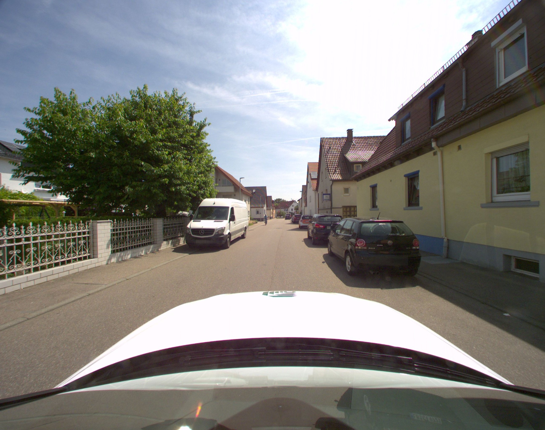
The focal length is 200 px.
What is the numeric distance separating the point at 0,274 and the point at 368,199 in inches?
552

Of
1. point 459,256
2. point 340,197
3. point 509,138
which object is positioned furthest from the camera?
point 340,197

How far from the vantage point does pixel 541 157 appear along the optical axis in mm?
4003

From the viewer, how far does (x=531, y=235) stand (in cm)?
421

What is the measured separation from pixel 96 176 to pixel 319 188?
25.6m

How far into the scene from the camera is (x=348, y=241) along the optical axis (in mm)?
5007

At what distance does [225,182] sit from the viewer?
40246mm

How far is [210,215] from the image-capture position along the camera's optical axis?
1144 cm

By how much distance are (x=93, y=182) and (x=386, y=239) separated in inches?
390

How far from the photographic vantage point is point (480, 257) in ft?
17.4

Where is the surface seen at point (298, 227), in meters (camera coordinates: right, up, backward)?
(2.73, -1.67, -25.25)

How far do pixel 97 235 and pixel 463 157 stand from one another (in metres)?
11.0

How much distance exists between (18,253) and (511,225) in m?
11.7

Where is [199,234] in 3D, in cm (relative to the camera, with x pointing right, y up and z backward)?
(-348, -92, -926)

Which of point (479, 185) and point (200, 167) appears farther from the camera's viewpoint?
point (200, 167)

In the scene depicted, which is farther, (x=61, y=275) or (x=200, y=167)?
(x=200, y=167)

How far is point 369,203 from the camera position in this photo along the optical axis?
40.1 feet

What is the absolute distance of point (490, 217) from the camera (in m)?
5.04

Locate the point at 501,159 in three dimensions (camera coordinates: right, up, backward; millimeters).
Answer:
(5527, 1324, -5002)

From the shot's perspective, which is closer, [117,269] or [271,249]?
[117,269]

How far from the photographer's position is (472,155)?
5.48 m

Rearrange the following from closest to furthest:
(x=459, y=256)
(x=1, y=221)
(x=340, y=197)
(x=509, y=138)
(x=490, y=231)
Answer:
(x=509, y=138), (x=490, y=231), (x=459, y=256), (x=1, y=221), (x=340, y=197)

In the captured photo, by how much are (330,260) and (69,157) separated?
10.1m
